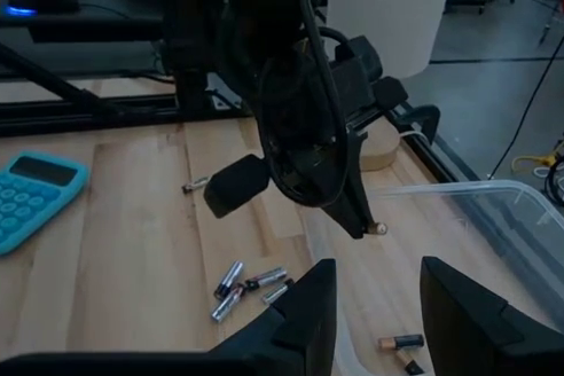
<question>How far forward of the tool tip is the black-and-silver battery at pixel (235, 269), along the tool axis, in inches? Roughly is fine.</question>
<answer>around 11 in</answer>
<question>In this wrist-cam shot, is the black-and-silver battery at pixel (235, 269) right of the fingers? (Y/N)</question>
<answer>N</answer>
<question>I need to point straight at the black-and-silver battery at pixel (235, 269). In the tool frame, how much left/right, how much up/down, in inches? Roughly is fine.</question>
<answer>5 in to the left, 7 in down</answer>
